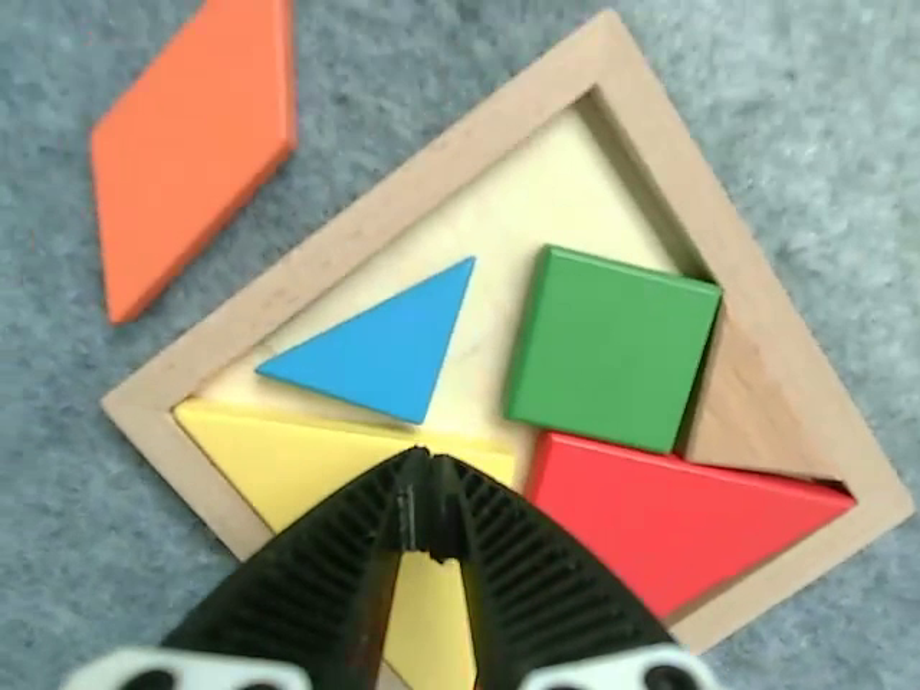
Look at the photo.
**Question:** Jaw opening for the green square in cm? Round it.
**Answer:** 4

